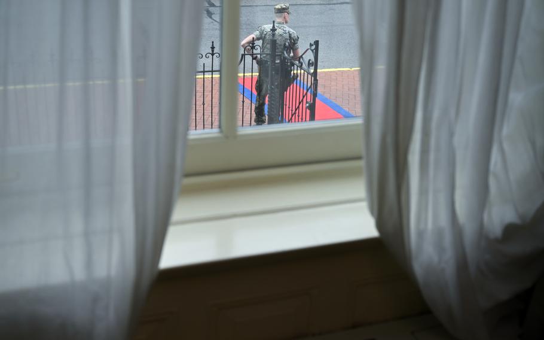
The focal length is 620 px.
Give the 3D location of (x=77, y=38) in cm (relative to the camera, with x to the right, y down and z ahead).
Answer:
(-32, -21, 101)

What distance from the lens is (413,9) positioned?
3.90 feet

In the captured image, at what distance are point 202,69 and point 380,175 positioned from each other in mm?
507

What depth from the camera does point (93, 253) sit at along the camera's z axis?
1137 millimetres

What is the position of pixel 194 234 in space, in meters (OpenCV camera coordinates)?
(-0.17, 0.15, 1.40)

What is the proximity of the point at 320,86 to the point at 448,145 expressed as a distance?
43 centimetres

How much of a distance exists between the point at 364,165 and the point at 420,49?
0.26m

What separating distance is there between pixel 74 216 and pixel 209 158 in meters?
0.51

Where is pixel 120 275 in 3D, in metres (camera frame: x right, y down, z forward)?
(-0.28, 0.20, 1.16)

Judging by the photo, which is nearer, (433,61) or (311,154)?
(433,61)

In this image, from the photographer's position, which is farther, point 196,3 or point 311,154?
point 311,154

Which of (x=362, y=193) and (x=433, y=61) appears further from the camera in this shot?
(x=362, y=193)

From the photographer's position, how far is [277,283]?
1.44m

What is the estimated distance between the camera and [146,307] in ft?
4.39

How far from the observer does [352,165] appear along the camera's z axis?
170 cm

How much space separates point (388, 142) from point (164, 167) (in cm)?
46

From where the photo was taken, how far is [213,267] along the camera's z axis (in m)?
1.33

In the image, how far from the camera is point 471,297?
1.45 metres

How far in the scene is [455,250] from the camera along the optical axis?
4.58ft

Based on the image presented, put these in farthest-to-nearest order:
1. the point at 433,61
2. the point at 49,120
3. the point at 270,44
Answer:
1. the point at 270,44
2. the point at 433,61
3. the point at 49,120

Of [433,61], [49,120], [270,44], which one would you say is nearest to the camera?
[49,120]

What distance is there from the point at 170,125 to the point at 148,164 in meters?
0.08

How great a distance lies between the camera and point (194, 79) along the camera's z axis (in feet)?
3.69
